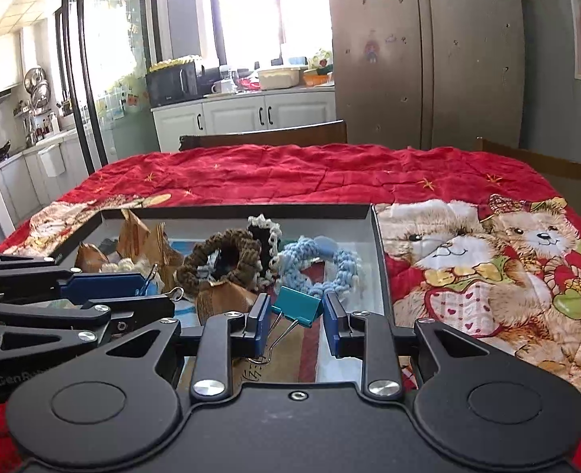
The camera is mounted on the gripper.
depth from camera for point [500, 95]
Answer in cm. No need to be exact.
97 centimetres

Please determine whether point [139, 254] is closer to the camera than point [429, 343].
no

Quick one: depth of point [318, 63] (cm)? No need to be exact.
163 centimetres

Is point [497, 276] less than 48 centimetres from the camera?
yes

If I drew a straight line from point [500, 95] to point [497, 276], how long would it be (cm)? No need to be exact.
126 centimetres

Say the depth of point [149, 133]. Answer in cm. No need to be exact.
206 centimetres

From the camera, how far is point [155, 42] (cm)? No need to be exact.
184 centimetres

